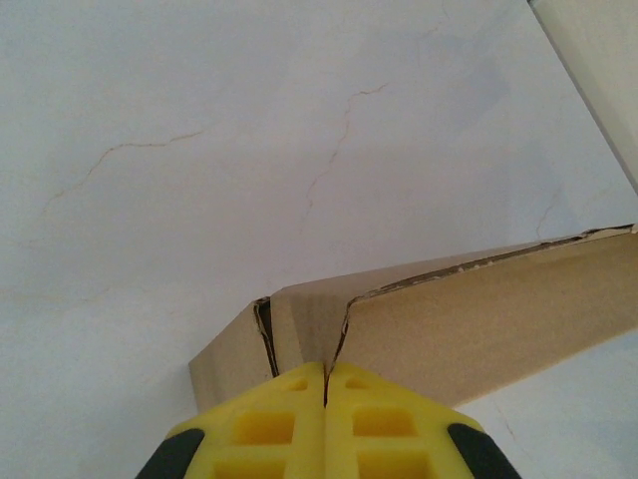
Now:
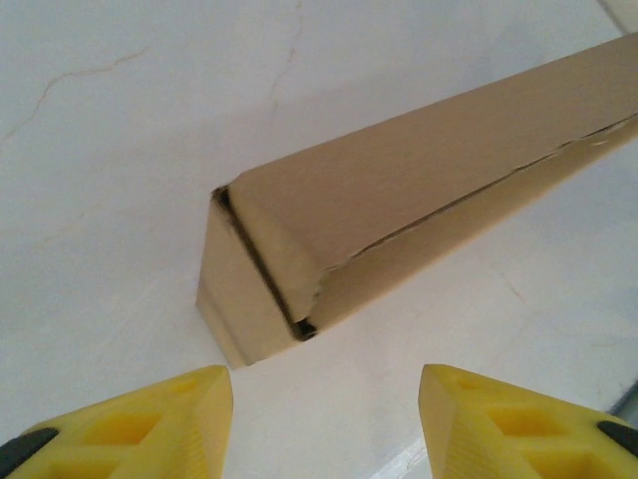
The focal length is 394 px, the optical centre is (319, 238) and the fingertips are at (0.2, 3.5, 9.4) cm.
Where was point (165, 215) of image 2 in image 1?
[188, 298]
